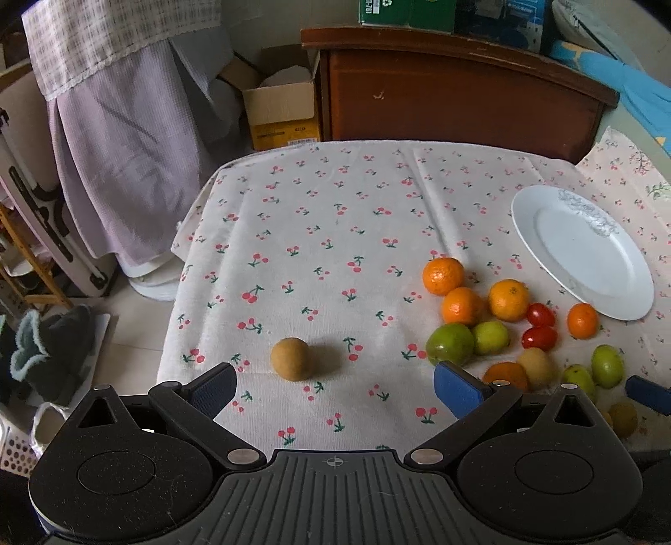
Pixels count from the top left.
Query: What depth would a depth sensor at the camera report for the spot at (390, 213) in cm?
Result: 29.8
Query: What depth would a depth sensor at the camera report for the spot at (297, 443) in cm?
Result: 16.6
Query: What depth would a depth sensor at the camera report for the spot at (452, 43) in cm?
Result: 26.6
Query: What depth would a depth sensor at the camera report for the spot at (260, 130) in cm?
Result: 50.3
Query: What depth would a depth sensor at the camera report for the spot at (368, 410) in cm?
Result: 17.8
